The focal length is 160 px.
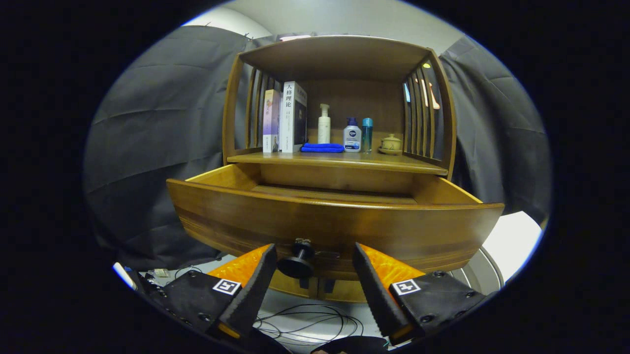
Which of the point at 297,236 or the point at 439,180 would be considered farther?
the point at 439,180

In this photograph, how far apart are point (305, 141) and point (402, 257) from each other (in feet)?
1.83

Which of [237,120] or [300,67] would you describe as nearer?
[300,67]

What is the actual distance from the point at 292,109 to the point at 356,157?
25.1 centimetres

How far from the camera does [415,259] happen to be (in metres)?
0.15

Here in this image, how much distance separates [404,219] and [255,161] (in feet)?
1.10

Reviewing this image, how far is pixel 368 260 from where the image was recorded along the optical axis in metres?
0.11

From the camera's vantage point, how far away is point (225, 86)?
2.533ft

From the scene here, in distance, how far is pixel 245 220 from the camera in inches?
6.74

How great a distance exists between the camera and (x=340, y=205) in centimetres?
14.0

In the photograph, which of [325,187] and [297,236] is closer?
[297,236]

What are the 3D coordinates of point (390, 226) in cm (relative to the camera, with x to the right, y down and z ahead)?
(6.8, 4.7, 13.8)

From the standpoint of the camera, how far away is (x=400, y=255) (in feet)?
0.49

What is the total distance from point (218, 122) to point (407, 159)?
40.18 inches

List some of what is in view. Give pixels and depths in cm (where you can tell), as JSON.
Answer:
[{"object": "shelf", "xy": [393, 162]}, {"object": "counter", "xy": [339, 160], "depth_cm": 33.1}, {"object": "drawer", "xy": [334, 221], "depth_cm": 14.7}, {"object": "tall book", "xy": [294, 116], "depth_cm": 44.8}]

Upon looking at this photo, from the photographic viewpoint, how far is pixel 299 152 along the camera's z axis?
1.573 feet

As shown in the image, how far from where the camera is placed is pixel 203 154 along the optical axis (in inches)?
29.27

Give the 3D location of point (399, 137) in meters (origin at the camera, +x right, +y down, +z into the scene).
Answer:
(0.331, -0.215, 0.580)
